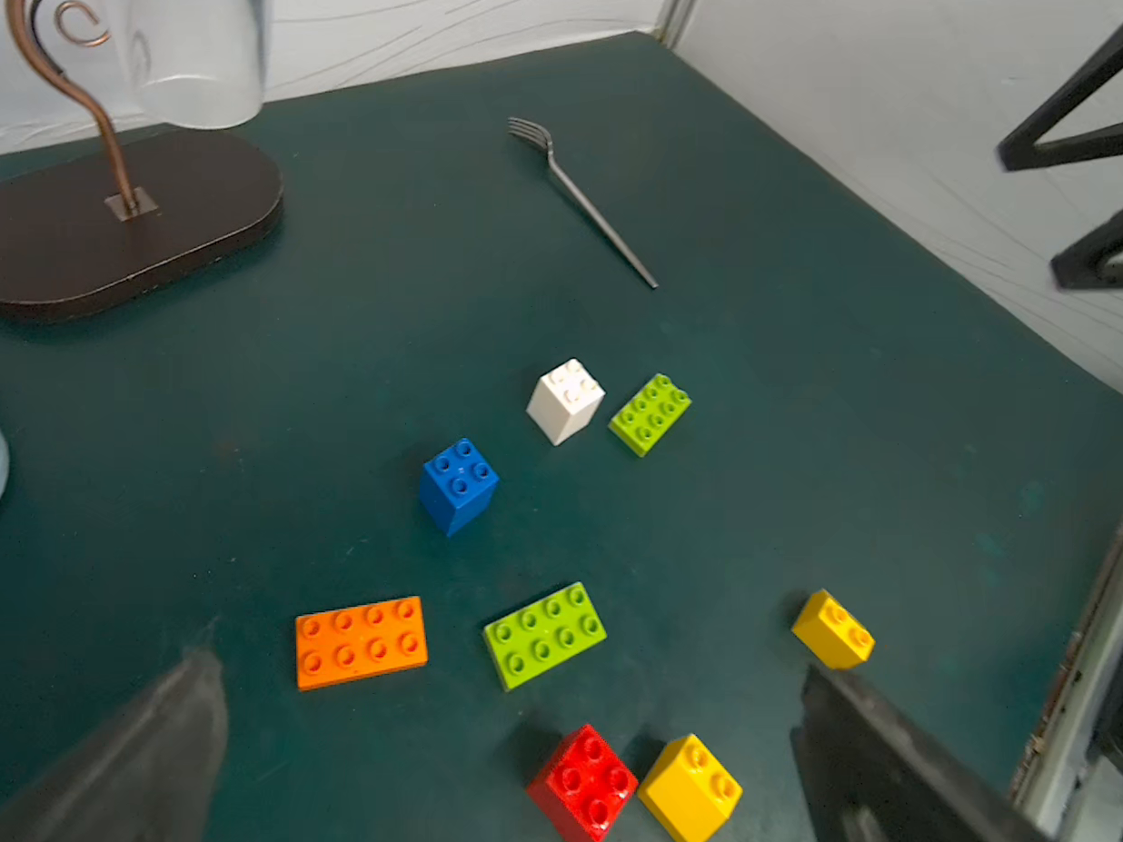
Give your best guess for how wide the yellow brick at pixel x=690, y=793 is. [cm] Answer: Roughly 3.9 cm.
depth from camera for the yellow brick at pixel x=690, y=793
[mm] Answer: Close to 288 mm.
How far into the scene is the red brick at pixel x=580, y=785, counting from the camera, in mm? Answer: Maybe 267 mm.
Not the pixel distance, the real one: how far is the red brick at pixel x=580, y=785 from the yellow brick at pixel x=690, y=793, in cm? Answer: Just about 6.1 cm.
